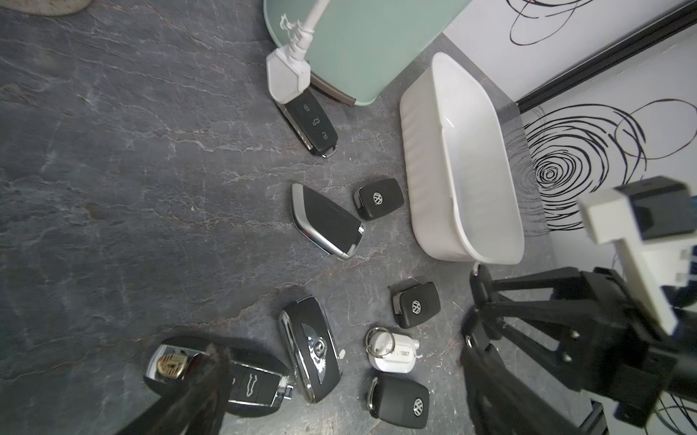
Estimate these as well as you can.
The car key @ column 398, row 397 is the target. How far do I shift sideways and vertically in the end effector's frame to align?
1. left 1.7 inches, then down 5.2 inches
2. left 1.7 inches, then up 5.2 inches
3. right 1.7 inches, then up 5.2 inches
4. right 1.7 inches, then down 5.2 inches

4

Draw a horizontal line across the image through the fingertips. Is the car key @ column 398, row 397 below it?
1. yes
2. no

1

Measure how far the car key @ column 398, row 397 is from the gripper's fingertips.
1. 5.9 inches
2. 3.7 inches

1

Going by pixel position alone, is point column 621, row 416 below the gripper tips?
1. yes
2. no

1

